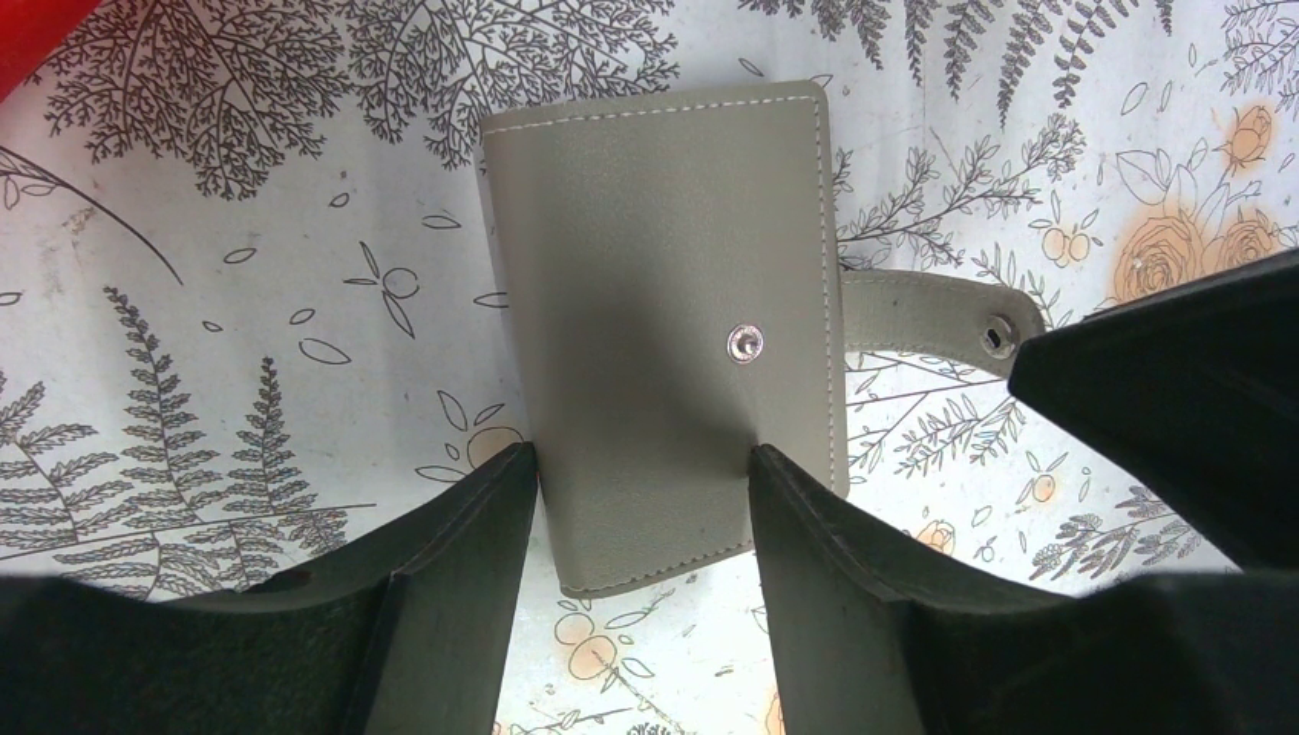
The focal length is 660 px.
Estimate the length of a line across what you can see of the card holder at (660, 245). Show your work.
Real span ≈ 9.8 cm
Edges: (517, 361), (943, 277)
Span in the image = √((943 - 517)² + (361 - 277)²) = 434 px
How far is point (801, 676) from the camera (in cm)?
10.2
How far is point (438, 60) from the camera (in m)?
0.131
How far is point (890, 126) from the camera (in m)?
0.167
